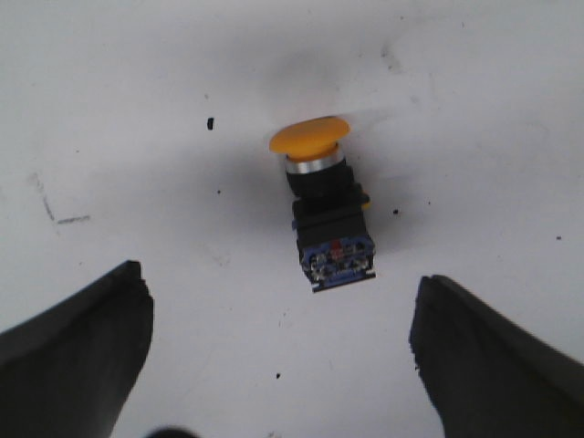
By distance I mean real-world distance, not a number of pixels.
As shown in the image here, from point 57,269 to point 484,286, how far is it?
23.1 cm

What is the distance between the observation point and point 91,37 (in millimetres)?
212

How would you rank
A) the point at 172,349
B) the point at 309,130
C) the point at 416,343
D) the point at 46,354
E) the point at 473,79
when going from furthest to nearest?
the point at 172,349
the point at 473,79
the point at 309,130
the point at 416,343
the point at 46,354

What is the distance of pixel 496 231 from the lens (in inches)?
9.58

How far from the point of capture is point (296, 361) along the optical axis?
25.6 centimetres

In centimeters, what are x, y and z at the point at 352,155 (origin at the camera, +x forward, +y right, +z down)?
(23.1, 3.1, -2.2)

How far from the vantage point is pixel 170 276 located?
0.789ft

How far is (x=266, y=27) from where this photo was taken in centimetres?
21.5

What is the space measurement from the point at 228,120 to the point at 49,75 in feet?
0.283

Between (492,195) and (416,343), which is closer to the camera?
(416,343)

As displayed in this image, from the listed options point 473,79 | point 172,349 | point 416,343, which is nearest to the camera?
point 416,343

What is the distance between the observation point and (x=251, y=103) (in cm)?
22.2

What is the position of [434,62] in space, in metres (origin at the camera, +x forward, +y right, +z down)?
(0.222, 0.070, -0.067)

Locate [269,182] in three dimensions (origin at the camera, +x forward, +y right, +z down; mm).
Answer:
(232, -12, -9)

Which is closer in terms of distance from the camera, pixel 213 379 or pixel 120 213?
pixel 120 213

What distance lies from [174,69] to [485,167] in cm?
16.5

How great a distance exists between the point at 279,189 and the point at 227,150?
3.3 cm

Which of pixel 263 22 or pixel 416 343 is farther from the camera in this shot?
pixel 263 22

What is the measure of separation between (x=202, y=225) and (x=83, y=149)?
69 millimetres

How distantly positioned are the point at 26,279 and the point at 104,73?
0.116 metres

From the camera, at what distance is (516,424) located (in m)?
0.075

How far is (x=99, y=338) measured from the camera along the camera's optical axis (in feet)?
0.292

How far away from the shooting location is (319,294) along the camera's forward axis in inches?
9.75
